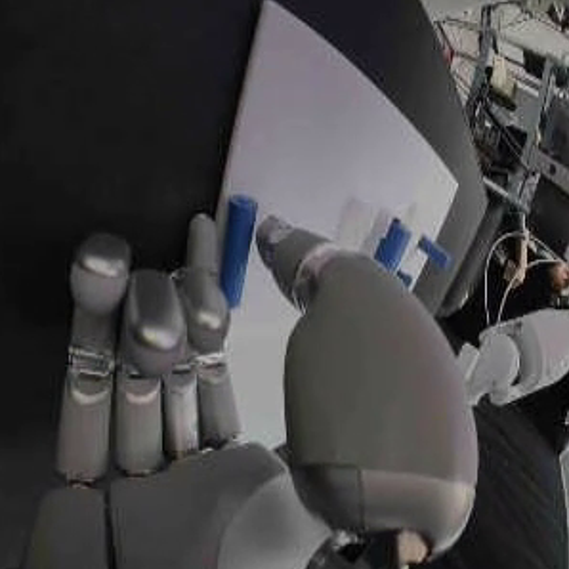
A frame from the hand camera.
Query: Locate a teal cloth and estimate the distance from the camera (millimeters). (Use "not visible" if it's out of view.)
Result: not visible
